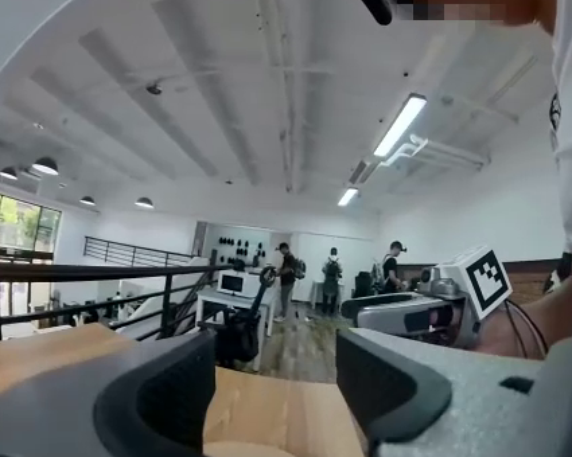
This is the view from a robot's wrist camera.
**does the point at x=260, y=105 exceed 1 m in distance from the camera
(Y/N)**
Y

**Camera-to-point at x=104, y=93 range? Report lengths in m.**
2.51 m

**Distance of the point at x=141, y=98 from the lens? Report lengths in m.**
2.85 m

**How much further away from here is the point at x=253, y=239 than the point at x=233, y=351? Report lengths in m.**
4.49 m

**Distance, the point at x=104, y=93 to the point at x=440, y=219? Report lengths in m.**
6.45 m

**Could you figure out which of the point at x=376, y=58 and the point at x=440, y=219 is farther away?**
The point at x=440, y=219

